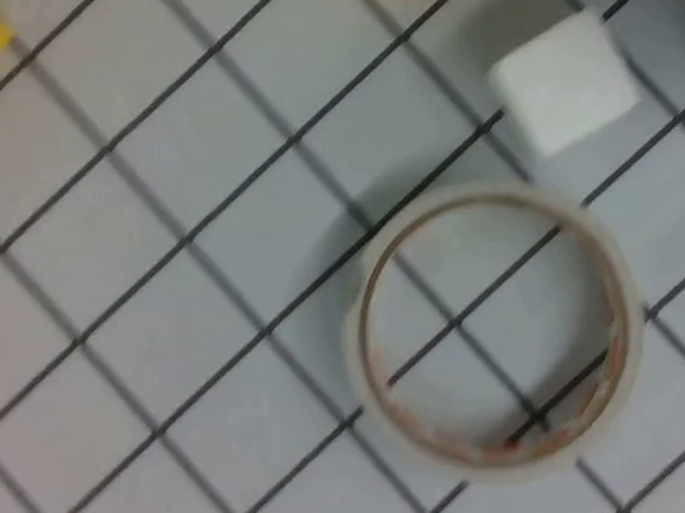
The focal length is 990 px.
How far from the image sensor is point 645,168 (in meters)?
0.319

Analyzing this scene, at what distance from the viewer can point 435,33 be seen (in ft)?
1.079

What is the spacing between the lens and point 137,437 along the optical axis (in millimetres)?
338

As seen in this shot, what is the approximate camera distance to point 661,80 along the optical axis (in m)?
0.319

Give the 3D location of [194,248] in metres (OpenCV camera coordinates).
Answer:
(-0.050, -0.003, 0.337)

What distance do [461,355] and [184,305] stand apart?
0.094 m

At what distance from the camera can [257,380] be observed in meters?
0.334

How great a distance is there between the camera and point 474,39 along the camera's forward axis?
1.073 feet

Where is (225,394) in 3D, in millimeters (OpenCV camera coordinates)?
(-39, 46, 335)

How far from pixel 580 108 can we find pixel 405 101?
2.41 inches

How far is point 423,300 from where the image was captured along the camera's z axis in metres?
0.327

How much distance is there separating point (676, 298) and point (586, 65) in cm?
8.2

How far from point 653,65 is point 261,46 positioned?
0.431 feet

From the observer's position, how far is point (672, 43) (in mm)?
319

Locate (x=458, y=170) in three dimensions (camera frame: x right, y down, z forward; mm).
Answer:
(38, -29, 327)

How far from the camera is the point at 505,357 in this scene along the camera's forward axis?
1.061 feet

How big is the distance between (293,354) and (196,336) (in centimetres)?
3.3
